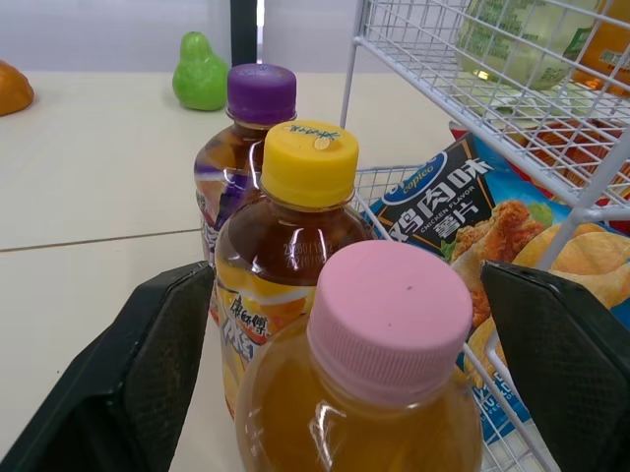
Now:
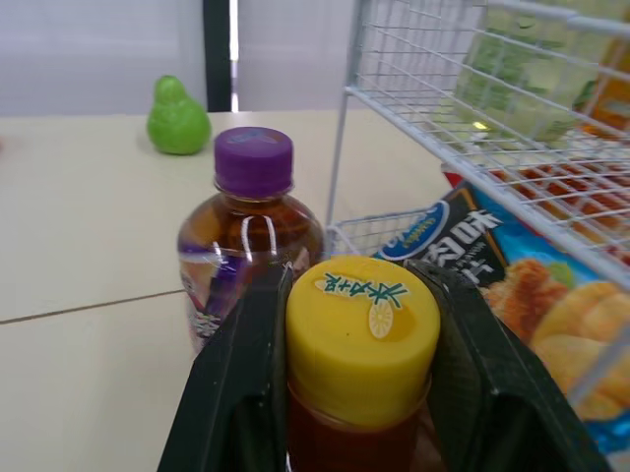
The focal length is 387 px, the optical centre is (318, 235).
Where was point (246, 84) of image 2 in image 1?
[270, 49]
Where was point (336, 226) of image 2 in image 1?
hidden
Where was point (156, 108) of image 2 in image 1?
[181, 64]
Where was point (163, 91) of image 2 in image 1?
[189, 47]
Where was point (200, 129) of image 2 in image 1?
[223, 86]
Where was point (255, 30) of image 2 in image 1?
out of view
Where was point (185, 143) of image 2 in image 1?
[209, 99]
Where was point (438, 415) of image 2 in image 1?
on the gripper
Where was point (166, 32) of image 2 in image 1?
out of view
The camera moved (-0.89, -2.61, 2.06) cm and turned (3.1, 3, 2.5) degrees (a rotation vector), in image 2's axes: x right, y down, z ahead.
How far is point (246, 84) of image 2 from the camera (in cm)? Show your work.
Same point in image 1: (270, 49)
Lens distortion: small
Without the rotation = (270, 49) rotated by (-3.1, -3, -2.5) degrees = (243, 75)
Shift in y = 75 − 84 = -9 px, too small to triangulate
Depth by eye ≈ 76.0 cm
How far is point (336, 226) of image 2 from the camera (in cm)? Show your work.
Same point in image 1: hidden, so can't triangulate
Depth by eye ≈ 28.4 cm
